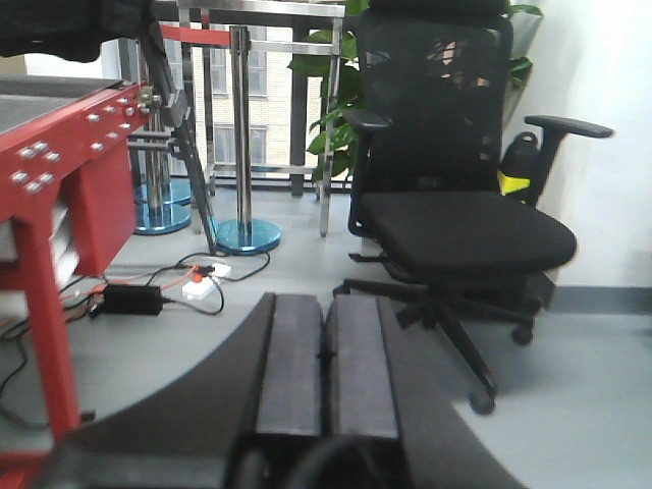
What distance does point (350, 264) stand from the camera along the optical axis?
6.616ft

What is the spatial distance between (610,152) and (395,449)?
1.705 meters

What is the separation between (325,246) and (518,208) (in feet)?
3.113

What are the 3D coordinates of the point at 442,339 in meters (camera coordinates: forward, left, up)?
(1.572, -0.391, -0.377)

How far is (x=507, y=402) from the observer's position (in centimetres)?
132.6

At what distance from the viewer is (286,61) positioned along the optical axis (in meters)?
2.617

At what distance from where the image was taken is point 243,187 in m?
2.035

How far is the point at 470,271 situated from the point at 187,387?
1062 millimetres

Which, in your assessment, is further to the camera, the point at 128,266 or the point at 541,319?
the point at 128,266

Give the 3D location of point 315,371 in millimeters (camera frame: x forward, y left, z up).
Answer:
(89, 0, -27)

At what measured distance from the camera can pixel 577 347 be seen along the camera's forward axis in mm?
1554

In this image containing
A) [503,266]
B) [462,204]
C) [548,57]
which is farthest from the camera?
[548,57]

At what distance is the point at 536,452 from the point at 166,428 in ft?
4.381

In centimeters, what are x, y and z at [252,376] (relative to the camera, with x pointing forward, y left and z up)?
(8.4, 1.1, -2.6)

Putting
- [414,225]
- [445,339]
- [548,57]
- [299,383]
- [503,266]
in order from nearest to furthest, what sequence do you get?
[299,383] → [503,266] → [414,225] → [445,339] → [548,57]

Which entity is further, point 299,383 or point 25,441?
point 25,441

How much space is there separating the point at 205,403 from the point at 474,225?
1.252 metres

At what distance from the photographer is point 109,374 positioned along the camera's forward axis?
1.379 meters

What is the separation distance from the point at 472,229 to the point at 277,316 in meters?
1.197

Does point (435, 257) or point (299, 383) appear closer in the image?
point (299, 383)

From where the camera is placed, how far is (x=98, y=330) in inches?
61.35

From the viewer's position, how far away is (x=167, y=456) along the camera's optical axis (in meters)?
0.062

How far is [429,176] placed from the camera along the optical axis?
154.3 centimetres
